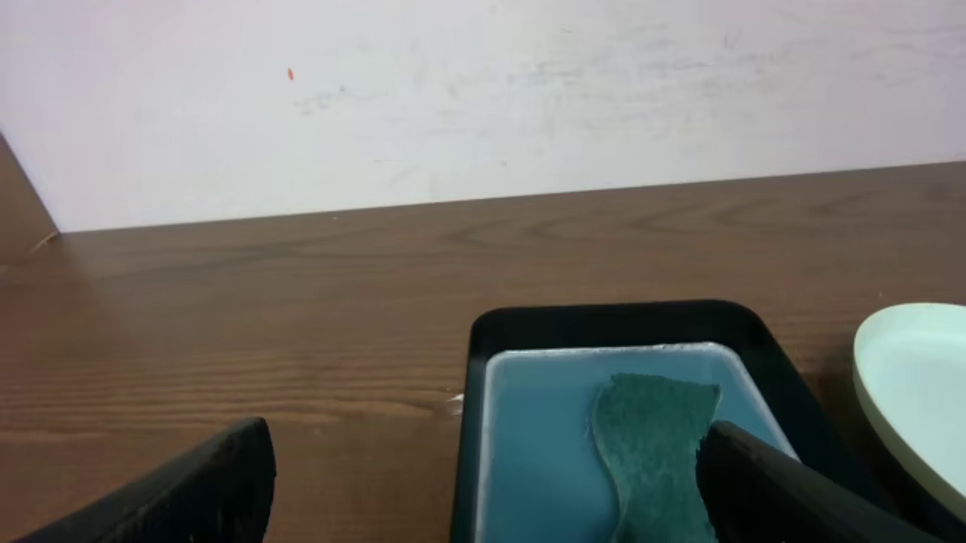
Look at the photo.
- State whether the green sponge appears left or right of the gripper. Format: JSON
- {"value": "right"}
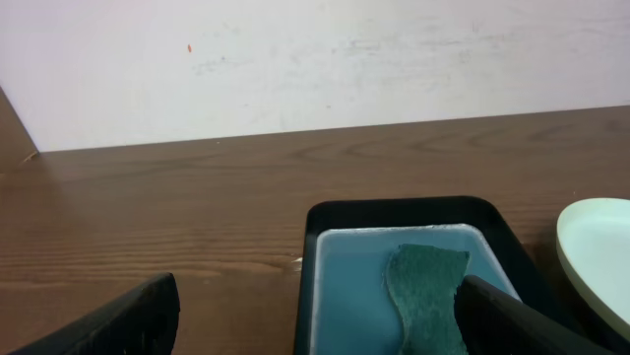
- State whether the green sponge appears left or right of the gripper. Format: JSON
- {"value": "right"}
